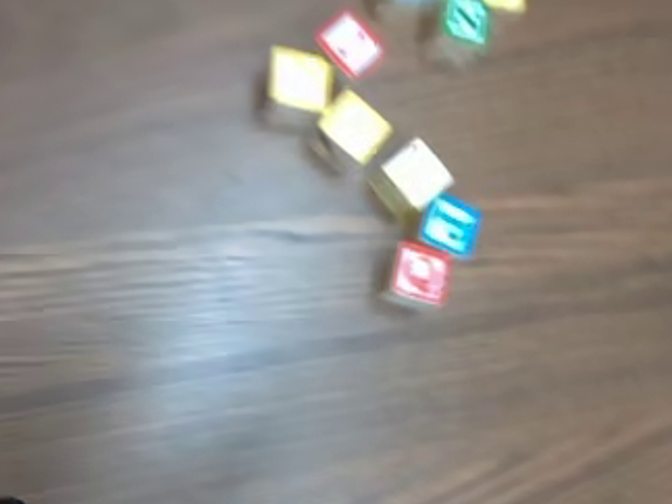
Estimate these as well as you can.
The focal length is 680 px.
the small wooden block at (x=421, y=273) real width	33 millimetres.
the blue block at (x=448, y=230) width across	34 millimetres.
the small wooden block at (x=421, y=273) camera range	383 millimetres.
